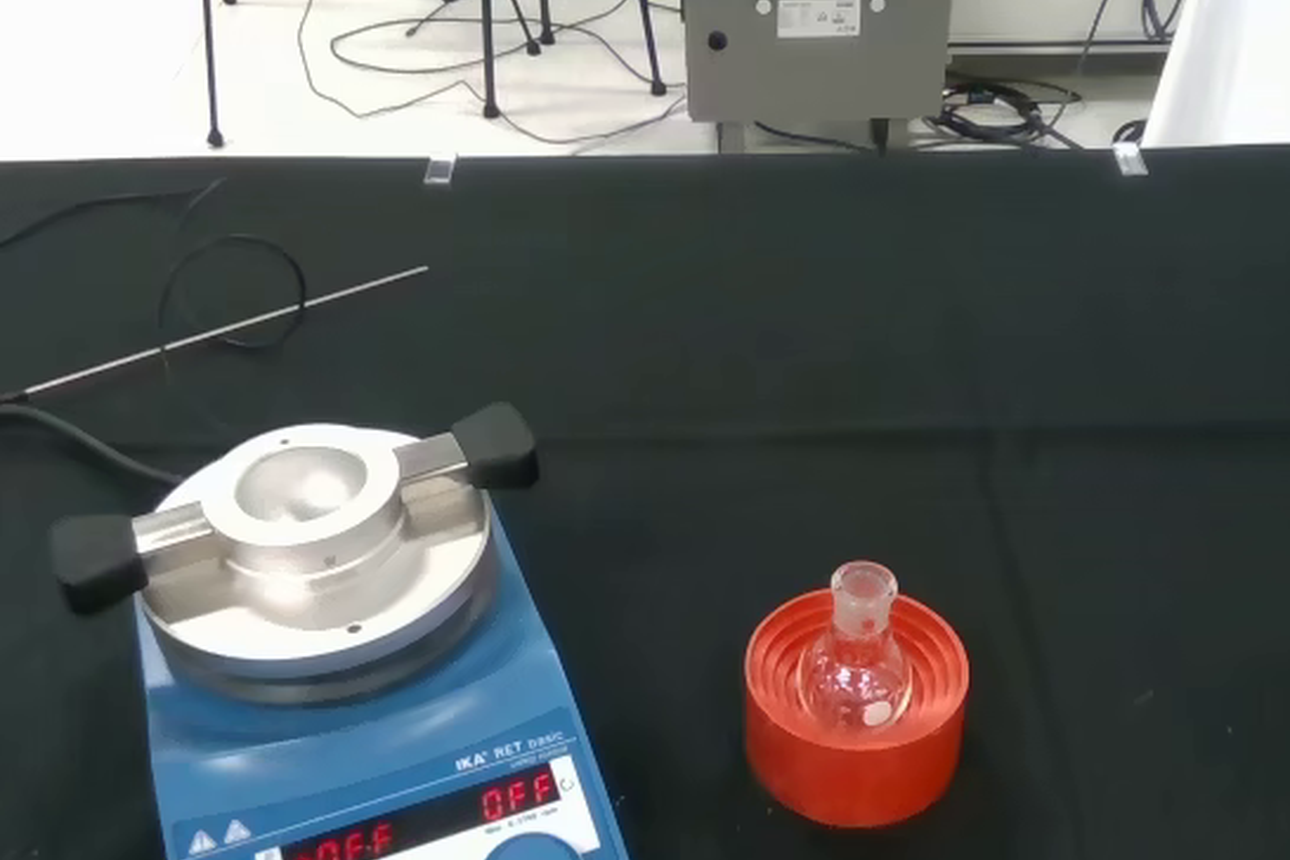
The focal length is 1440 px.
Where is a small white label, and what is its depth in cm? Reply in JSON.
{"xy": [830, 17], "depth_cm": 229.0}
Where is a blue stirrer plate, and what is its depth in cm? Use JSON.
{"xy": [355, 735], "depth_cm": 57.4}
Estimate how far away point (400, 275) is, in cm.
93.1
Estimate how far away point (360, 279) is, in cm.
92.7
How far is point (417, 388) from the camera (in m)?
0.839
